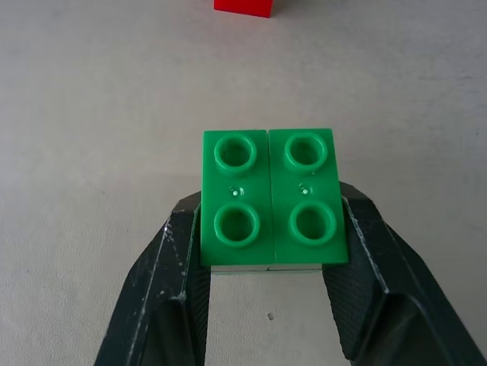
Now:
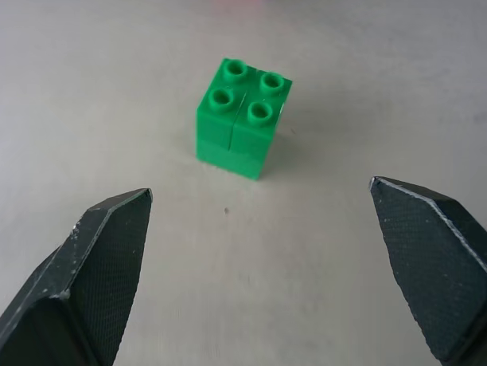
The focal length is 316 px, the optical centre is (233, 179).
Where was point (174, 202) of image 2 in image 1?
hidden
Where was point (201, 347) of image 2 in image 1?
out of view
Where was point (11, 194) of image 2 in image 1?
out of view
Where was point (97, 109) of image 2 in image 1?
[85, 192]
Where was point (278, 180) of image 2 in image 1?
hidden
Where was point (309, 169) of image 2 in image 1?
hidden
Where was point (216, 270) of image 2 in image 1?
out of view
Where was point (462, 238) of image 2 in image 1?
on the gripper
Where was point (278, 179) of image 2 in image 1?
hidden
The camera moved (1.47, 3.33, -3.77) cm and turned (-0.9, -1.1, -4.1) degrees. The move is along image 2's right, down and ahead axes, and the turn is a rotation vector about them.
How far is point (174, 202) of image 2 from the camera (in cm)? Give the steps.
Same point in image 1: hidden, so can't triangulate
Estimated depth ≈ 13.8 cm
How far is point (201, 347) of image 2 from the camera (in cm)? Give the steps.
Same point in image 1: out of view, so can't triangulate
Estimated depth ≈ 11.3 cm
